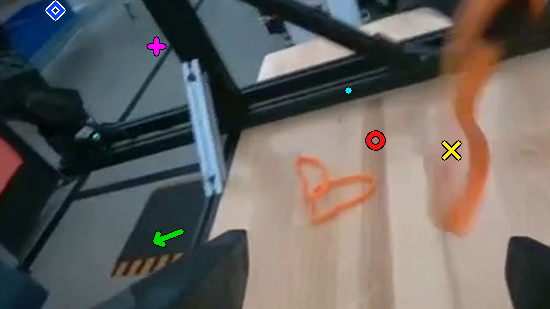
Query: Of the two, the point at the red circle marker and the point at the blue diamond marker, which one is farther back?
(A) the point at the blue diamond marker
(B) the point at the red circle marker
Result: (A) the point at the blue diamond marker
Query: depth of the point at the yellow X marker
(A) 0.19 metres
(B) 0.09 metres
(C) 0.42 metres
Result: (C) 0.42 metres
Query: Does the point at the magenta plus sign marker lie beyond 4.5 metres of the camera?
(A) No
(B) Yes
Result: (A) No
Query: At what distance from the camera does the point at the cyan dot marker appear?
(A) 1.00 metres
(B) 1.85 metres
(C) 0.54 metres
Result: (C) 0.54 metres
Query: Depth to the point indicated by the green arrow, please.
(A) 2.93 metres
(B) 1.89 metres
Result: (B) 1.89 metres
